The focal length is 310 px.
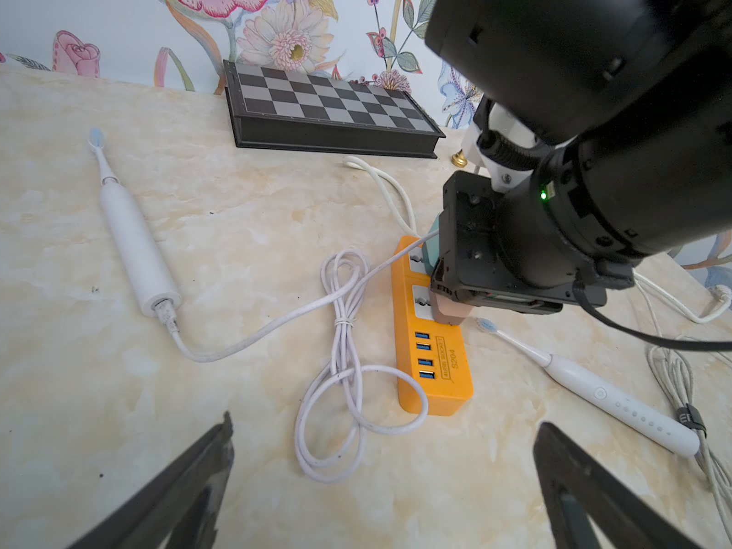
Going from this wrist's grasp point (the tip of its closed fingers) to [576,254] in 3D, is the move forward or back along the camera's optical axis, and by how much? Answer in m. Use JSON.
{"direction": "forward", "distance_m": 0.028}

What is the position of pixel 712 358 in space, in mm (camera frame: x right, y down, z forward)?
(438, 100, 363)

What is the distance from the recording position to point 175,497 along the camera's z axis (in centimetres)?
7.5

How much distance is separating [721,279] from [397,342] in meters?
0.66

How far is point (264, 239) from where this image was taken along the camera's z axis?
12.07 inches

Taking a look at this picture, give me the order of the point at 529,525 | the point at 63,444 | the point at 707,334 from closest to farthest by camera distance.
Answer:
the point at 63,444, the point at 529,525, the point at 707,334

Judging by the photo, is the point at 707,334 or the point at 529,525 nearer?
the point at 529,525

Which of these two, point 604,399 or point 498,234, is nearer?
point 498,234

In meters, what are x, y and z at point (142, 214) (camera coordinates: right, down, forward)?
(-0.201, -0.051, 0.292)

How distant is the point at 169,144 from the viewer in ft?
1.19

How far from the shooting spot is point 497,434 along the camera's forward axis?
239 mm

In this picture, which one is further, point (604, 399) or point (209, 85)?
point (209, 85)

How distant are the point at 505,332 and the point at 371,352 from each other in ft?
0.48

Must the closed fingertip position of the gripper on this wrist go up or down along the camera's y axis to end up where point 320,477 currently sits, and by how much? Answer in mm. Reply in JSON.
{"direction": "down", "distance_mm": 66}

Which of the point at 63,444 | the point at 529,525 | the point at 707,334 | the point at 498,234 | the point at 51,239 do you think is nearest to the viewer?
the point at 498,234

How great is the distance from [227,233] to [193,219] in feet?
0.11

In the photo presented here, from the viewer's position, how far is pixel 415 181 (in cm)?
45.0

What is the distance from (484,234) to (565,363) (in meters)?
0.19

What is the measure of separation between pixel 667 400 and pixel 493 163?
1.101 ft

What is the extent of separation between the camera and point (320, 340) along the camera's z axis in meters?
0.26

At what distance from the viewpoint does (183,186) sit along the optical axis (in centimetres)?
32.6

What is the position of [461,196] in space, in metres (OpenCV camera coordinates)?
(0.054, -0.041, 0.168)

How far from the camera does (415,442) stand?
0.22 meters

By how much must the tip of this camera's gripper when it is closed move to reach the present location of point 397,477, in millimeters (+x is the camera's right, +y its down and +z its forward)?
(15, 78, 110)

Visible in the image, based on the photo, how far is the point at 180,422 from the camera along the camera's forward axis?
19.9 cm

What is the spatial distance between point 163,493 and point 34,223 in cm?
30.1

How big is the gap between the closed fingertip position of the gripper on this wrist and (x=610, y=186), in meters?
0.11
